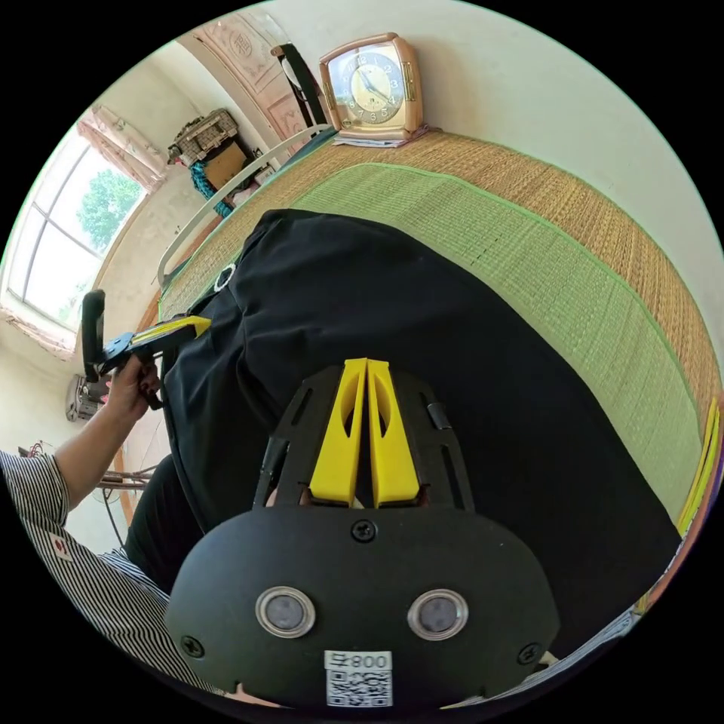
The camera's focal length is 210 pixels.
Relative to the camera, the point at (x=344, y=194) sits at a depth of 340mm.
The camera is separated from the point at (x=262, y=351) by 245mm.
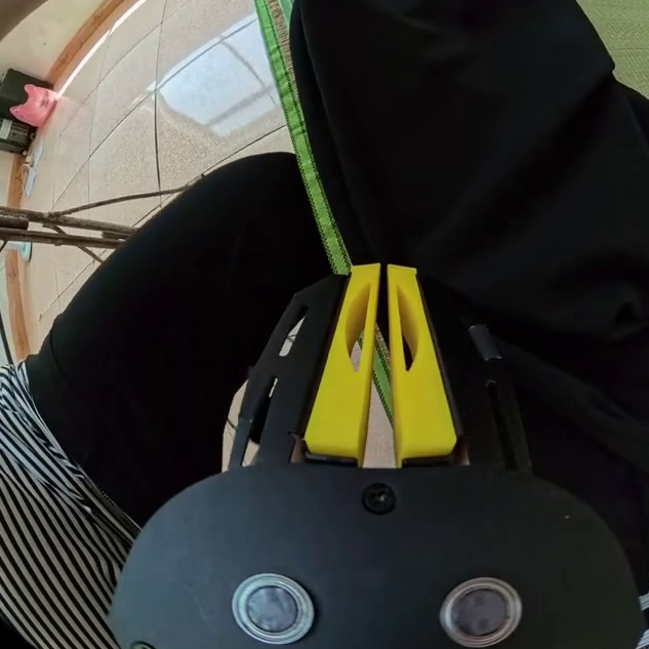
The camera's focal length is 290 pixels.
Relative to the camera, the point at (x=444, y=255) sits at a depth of 134mm.
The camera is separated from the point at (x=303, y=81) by 141mm.
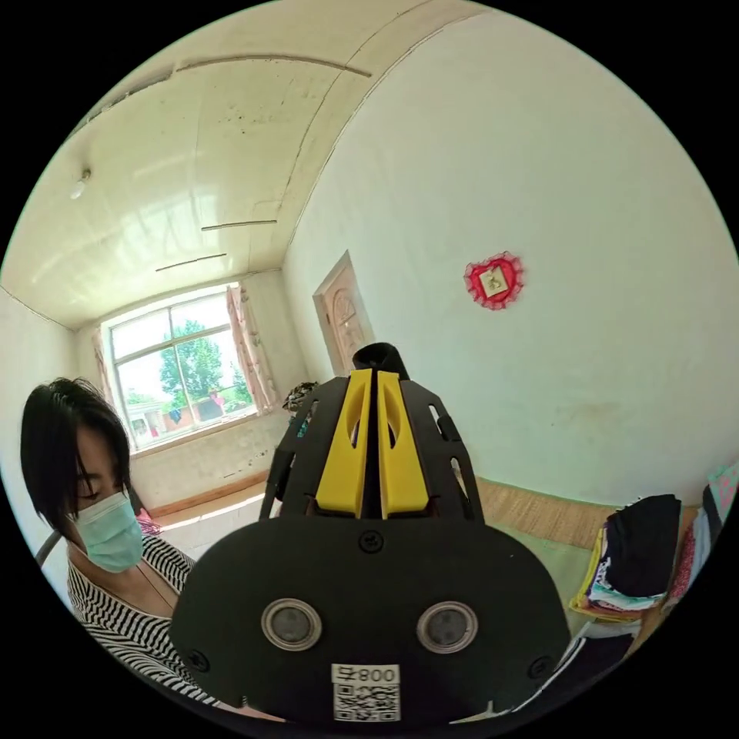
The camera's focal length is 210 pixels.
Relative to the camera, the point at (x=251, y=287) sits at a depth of 3400mm.
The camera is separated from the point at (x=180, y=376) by 2993mm.
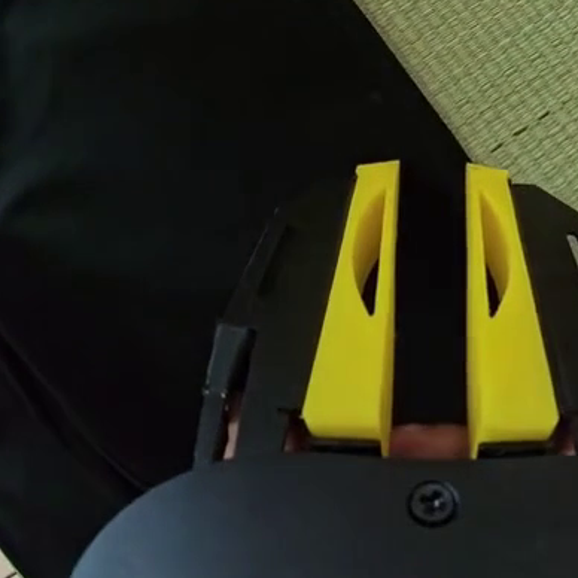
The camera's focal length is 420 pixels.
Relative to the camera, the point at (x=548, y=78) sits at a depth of 121mm.
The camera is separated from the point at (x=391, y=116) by 143mm.
